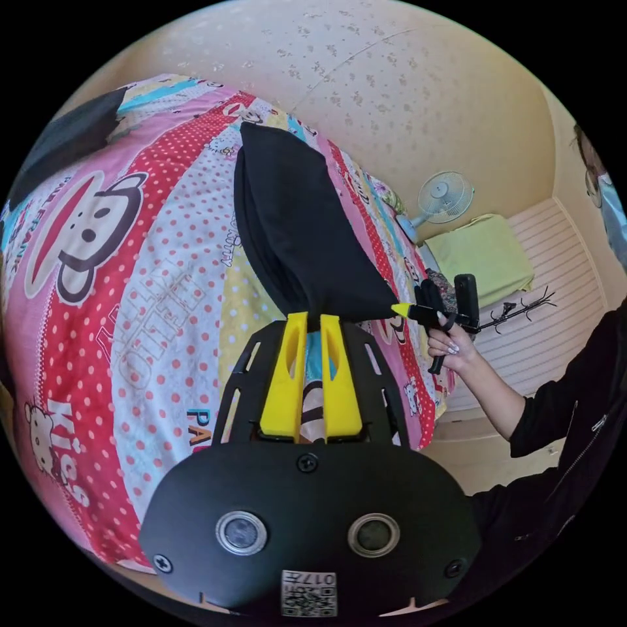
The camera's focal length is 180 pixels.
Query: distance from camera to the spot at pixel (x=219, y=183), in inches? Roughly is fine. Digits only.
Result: 10
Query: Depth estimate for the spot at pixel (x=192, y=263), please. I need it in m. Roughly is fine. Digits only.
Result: 0.19
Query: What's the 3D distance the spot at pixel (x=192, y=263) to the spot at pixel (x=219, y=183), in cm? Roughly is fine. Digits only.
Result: 19
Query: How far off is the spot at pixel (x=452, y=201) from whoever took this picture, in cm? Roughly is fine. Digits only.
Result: 94
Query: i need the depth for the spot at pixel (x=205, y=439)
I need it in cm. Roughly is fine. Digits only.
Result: 14
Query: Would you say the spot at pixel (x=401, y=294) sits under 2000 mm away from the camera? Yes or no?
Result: yes
